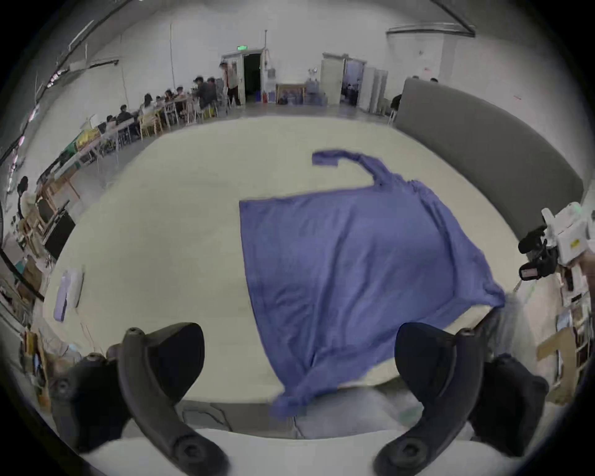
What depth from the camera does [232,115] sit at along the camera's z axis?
3.665 metres

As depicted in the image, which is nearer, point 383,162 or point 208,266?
point 208,266

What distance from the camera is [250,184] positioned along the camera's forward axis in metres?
0.467

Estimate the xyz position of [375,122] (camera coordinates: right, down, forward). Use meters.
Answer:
(2.233, -3.354, 4.048)

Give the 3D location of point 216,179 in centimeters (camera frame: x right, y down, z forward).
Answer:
(-24.9, -18.1, 48.4)

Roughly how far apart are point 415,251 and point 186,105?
18.151 feet

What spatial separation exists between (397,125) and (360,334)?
5.434ft

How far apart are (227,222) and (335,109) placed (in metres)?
6.128

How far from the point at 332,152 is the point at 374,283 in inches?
19.49

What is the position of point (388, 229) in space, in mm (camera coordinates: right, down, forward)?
(207, -20, 371)

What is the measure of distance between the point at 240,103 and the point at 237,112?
1780mm

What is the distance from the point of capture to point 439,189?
54.1cm

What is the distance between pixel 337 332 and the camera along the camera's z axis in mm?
242

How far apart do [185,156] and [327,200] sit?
2.194ft

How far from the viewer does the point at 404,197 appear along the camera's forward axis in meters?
0.464

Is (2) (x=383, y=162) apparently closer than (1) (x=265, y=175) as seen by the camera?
No

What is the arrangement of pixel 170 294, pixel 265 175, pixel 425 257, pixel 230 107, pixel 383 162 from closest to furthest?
pixel 170 294, pixel 425 257, pixel 265 175, pixel 383 162, pixel 230 107

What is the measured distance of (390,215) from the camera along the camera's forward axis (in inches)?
15.90

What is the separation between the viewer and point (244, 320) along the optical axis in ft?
0.784

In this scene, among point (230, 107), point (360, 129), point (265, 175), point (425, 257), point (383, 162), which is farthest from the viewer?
point (230, 107)

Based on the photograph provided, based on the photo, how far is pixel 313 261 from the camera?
0.314 meters

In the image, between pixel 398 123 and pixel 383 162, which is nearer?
pixel 383 162

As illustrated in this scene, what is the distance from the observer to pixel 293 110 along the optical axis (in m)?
4.046
